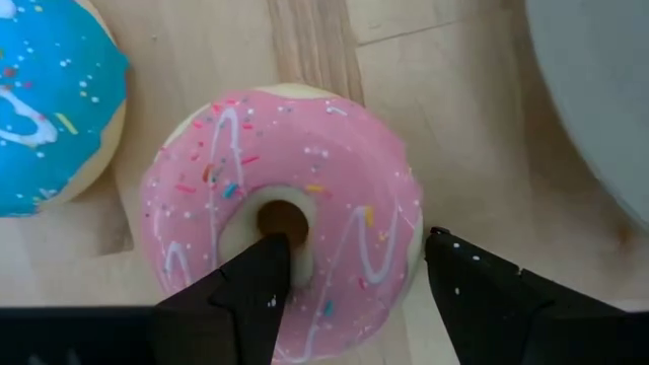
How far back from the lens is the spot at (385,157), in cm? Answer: Around 8.8 cm.
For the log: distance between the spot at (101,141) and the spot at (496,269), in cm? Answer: 11.9 cm or so.
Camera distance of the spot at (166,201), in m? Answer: Roughly 0.092 m.
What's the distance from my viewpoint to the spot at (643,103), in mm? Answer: About 84 mm from the camera.
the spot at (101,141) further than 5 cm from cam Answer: yep
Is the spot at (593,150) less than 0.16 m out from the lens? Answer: yep
